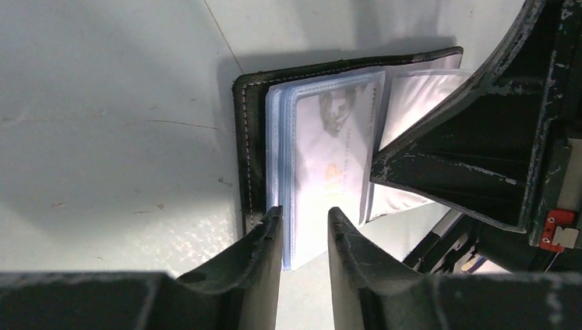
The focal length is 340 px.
the spot at pixel (355,91) camera range (centimeters): 15.4
camera range to the spot at pixel (245,250) (centimeters): 9.4
the spot at pixel (38,149) or the spot at pixel (339,28) nearer camera: spot at pixel (38,149)
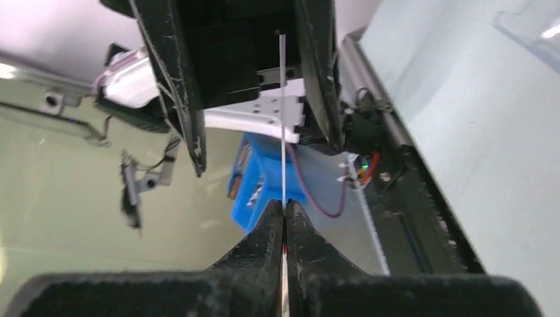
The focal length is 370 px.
the spot at pixel (273,14) camera range (centimeters): 21.4
camera range to the spot at pixel (390,12) (centimeters): 67.3
the spot at pixel (496,13) or the spot at pixel (364,249) nearer camera: spot at pixel (496,13)
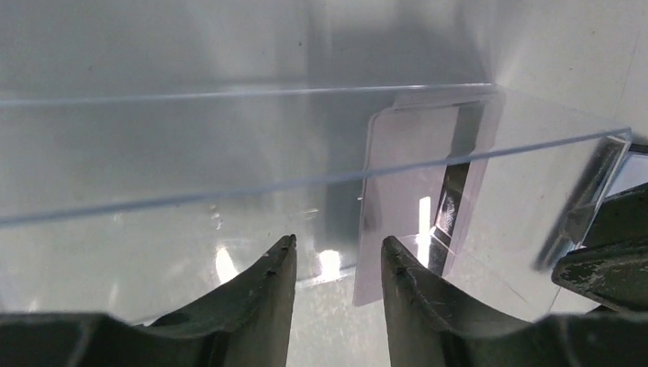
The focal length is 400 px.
the spot at pixel (196,195) camera range (centimeters): 13.7
camera range to the spot at pixel (230,276) (centimeters): 16.3
the spot at pixel (528,70) or the spot at pixel (290,24) nearer camera: spot at pixel (290,24)
